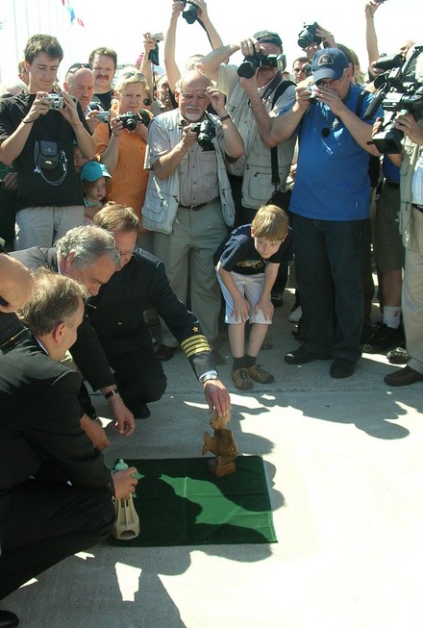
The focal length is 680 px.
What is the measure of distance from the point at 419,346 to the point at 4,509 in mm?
2925

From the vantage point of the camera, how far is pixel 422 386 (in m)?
4.28

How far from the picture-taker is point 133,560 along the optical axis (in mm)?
2701

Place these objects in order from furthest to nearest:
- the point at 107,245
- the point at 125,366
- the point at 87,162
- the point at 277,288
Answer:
1. the point at 277,288
2. the point at 87,162
3. the point at 125,366
4. the point at 107,245

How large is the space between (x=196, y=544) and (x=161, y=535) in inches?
6.3

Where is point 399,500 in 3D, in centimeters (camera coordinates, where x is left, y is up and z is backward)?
(-85, -84, -307)

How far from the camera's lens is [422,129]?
3928mm

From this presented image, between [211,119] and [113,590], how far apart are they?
10.3 feet

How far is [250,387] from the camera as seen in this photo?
427 cm

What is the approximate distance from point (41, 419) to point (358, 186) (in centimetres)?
282

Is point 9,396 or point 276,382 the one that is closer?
point 9,396

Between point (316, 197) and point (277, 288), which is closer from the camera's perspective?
point (316, 197)

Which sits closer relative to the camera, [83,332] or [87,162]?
[83,332]

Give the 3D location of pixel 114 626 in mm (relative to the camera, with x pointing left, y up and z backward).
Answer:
(337, -1089, -2361)

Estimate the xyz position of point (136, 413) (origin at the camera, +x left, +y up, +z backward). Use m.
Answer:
(0.43, -0.57, -3.89)

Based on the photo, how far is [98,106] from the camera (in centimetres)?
520

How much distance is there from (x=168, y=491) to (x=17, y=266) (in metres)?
1.38

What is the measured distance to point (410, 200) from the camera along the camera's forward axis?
413cm

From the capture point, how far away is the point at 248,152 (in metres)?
4.71

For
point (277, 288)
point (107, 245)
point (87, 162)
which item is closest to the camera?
point (107, 245)

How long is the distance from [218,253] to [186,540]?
2135 millimetres

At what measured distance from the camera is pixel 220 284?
4465 mm

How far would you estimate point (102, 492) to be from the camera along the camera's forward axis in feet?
8.41
